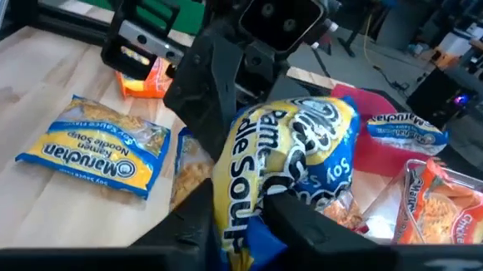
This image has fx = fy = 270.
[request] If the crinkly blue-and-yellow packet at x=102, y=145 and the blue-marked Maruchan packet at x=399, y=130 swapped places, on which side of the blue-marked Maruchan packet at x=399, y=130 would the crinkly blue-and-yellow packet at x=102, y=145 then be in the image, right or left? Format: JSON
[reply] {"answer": "right"}
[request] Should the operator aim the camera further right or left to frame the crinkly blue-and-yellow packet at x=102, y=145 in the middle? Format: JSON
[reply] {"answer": "left"}
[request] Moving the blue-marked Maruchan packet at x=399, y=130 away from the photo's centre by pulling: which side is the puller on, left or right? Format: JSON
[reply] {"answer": "right"}
